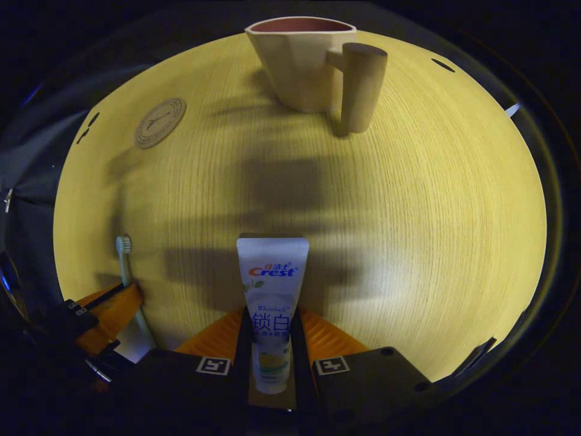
Prompt: Next, the distance between the toothbrush at (123, 246) and point (261, 321). Round it.
Response: 19 cm

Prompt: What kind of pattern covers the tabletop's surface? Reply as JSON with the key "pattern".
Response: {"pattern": "wood grain"}

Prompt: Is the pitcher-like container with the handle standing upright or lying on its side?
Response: It is standing upright.

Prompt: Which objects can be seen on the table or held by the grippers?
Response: A toothpaste tube, a toothbrush, a pitcher-like cup and a round coaster-like disc

Prompt: Tell me if point (261, 321) is beyond 5.8 cm from the camera. (Y/N)
Response: Y

